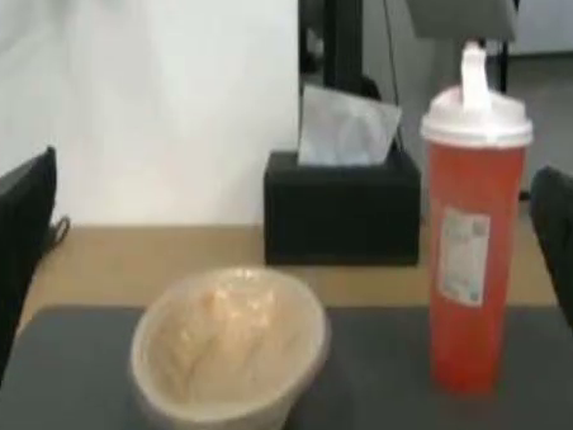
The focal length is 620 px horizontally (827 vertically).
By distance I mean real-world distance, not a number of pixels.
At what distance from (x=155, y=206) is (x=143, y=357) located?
51.2 cm

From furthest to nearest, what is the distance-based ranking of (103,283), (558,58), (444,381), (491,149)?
(558,58), (103,283), (444,381), (491,149)

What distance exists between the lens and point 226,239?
2.965 ft

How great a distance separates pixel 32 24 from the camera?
0.921m

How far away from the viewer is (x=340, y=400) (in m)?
0.540

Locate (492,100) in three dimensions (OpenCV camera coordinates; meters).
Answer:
(0.165, -0.070, 0.508)

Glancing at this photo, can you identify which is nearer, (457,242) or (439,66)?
(457,242)

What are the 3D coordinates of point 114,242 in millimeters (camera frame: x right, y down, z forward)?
(-256, 30, 899)

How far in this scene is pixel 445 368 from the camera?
54.4 centimetres

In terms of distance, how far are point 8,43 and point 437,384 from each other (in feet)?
2.450

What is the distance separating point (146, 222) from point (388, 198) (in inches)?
15.53

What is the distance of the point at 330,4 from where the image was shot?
1079 mm

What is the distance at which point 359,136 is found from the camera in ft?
2.671

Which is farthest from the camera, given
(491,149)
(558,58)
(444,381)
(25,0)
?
(558,58)

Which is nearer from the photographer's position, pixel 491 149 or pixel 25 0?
pixel 491 149

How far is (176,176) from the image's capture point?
956mm

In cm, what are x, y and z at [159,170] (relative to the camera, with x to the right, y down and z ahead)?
(-20.2, -5.3, 95.5)

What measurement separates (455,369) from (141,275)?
0.421 meters

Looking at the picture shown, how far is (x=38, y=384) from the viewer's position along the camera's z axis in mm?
552

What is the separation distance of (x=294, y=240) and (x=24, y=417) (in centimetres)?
38.5

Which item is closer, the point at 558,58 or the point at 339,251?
the point at 339,251

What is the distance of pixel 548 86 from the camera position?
278.0 centimetres

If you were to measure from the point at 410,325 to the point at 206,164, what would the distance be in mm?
415
